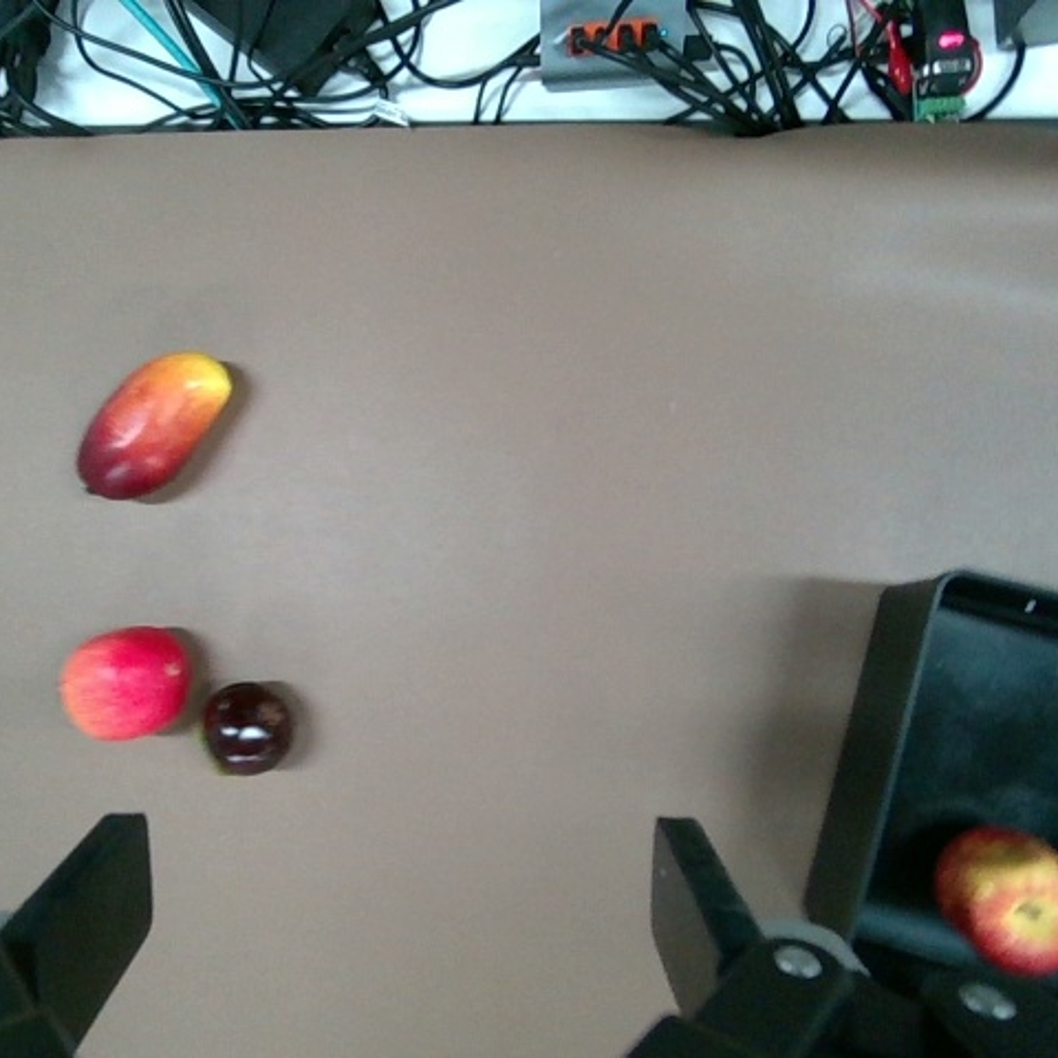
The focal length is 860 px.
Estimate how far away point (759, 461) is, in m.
0.551
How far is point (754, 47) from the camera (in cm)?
54.7
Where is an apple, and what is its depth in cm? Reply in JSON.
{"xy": [1008, 891], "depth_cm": 46.5}
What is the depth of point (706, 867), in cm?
13.0
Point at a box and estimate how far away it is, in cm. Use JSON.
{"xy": [1003, 704], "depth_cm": 52.7}
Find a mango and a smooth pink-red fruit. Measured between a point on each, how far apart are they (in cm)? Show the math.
Mango: pixel (146, 430), depth ≈ 55.2 cm
Smooth pink-red fruit: pixel (126, 677), depth ≈ 54.1 cm
Gap in the image plane ≈ 15.8 cm
Depth gap = 55.2 - 54.1 = 1.1 cm
Straight-line distance = sqrt(gap in the image plane^2 + depth gap^2) = sqrt(15.8^2 + 1.1^2) = 15.8 cm
